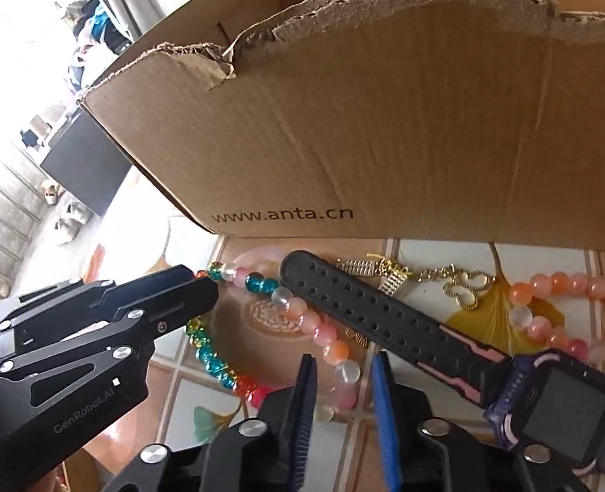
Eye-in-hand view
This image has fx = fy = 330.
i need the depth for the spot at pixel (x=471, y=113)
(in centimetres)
8.9 centimetres.
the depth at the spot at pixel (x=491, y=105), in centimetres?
8.4 centimetres.
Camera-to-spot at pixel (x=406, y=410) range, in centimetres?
8.5 centimetres.
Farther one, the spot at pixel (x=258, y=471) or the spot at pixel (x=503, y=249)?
The spot at pixel (x=503, y=249).
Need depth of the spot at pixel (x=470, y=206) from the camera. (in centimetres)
13.0 centimetres.
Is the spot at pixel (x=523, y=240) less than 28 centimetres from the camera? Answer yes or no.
Yes.
